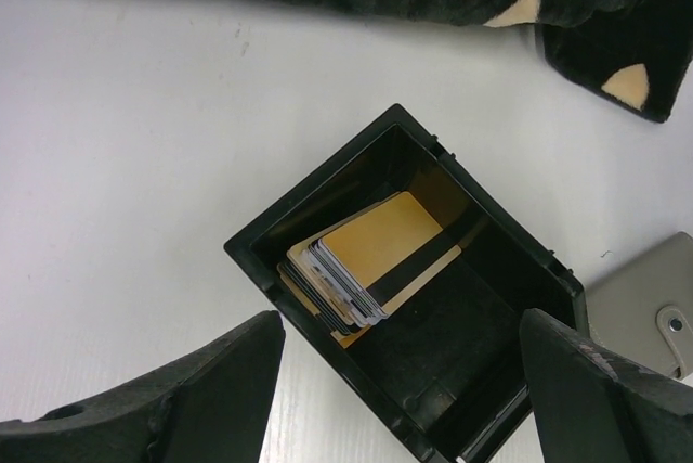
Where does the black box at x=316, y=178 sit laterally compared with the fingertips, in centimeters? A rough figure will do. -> 4 centimeters left, more or less.
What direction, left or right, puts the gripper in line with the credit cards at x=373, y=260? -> Left!
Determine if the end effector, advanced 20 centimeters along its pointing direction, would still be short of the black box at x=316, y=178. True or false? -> False
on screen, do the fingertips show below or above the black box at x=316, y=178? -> In the image, the fingertips are below the black box at x=316, y=178.
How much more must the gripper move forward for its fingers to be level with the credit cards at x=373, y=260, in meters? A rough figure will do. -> 0.08 meters forward.
